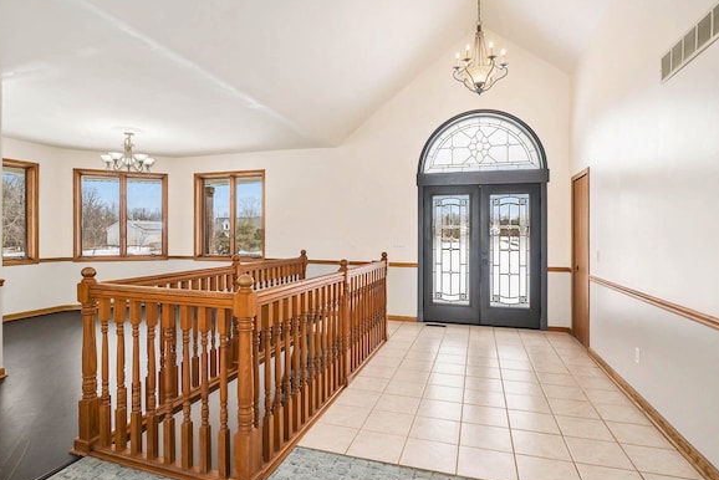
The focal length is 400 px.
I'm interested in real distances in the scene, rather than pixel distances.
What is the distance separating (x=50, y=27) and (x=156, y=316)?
7.47 ft

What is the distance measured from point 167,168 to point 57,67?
415 cm

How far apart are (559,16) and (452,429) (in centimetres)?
444

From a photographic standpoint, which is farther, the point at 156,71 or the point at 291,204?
the point at 291,204

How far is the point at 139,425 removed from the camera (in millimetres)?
2440

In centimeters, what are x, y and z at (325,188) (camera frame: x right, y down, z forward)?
(-57, -86, 662)

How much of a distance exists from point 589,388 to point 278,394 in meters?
2.76

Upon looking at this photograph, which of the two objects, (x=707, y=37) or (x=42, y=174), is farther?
(x=42, y=174)

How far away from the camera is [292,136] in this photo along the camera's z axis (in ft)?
19.3

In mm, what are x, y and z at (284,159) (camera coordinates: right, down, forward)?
(-1302, -1384, 6852)

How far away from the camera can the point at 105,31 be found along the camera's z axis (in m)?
2.85

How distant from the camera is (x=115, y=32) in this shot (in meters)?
2.87

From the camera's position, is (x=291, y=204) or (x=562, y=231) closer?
(x=562, y=231)

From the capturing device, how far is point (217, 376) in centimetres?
373

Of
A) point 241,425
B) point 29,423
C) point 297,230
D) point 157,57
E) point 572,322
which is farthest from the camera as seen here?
point 297,230

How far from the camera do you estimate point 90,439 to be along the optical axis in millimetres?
2416

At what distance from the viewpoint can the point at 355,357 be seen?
12.8 feet

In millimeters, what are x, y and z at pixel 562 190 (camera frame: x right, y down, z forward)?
(2791, -677, 5568)

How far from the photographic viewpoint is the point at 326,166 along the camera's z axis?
6.60 m

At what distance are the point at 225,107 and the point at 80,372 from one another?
3.14m

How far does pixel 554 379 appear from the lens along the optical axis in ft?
12.5

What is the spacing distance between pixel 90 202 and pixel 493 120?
6737 mm

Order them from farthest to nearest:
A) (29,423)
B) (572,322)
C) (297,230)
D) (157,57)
(297,230)
(572,322)
(157,57)
(29,423)
